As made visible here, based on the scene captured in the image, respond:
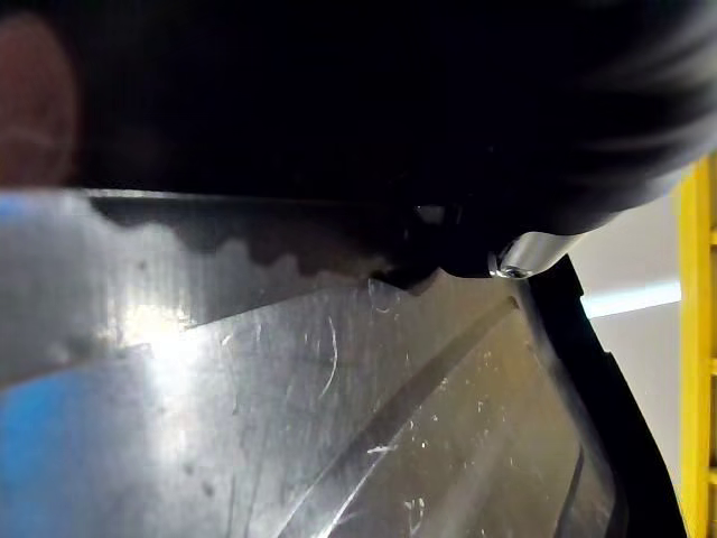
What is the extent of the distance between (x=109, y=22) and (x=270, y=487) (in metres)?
0.094

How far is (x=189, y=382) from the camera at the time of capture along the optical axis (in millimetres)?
66

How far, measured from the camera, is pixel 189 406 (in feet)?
0.217

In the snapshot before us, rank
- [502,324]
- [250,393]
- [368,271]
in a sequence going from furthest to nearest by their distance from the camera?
[502,324]
[368,271]
[250,393]

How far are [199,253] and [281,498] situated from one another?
0.060m

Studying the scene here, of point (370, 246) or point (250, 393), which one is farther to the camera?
point (370, 246)

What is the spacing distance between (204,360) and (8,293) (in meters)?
0.031

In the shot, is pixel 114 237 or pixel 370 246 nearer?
pixel 114 237

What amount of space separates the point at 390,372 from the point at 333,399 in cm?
2.1

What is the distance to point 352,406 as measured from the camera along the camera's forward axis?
94 mm

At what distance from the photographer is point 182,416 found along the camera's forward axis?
0.065 metres

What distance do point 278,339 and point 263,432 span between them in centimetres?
2.1

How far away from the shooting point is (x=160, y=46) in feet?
0.201

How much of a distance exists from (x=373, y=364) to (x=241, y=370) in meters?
0.039

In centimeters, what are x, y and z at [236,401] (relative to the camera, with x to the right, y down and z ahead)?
(-2.9, 2.7, 7.4)

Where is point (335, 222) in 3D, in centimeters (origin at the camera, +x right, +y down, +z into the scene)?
(-0.9, -1.6, 9.6)

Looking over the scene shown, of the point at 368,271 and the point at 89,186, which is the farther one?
the point at 368,271

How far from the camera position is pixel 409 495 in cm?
10.2

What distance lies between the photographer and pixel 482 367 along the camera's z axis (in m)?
0.138

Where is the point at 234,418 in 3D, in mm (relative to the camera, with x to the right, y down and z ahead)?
(-29, 30, 74)

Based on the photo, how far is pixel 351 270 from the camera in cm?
9.6

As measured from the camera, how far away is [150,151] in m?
0.067

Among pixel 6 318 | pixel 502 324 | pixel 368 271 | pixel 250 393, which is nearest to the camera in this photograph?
pixel 6 318
